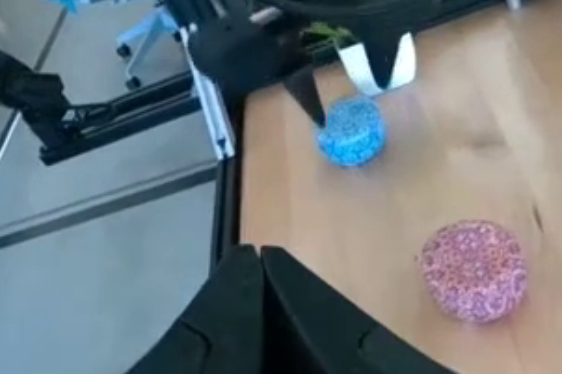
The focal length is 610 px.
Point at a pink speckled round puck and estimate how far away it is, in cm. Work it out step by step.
Position in the image: (471, 257)
Opposite edges: (462, 221), (486, 320)
Size in pixels = √((486 - 462)² + (320 - 221)²) = 102 px
Physical size ≈ 6.5 cm
Depth = focal length × physical size / size in pixels = 610 × 6.5 / 102 = 38.9 cm
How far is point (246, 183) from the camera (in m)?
0.608
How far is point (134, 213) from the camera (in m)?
2.115
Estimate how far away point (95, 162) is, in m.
2.486
